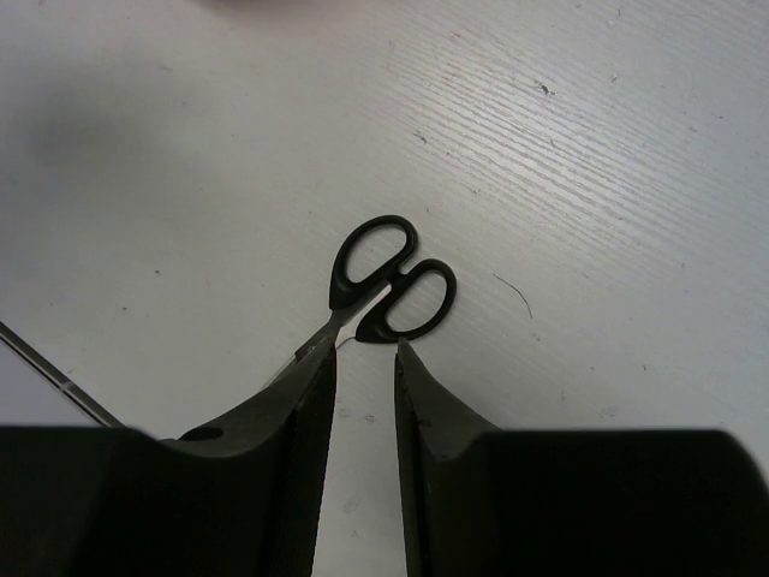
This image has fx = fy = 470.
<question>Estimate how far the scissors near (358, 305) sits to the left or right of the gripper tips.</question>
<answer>0.3in to the left.</answer>
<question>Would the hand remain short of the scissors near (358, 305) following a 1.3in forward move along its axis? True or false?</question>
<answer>True.</answer>
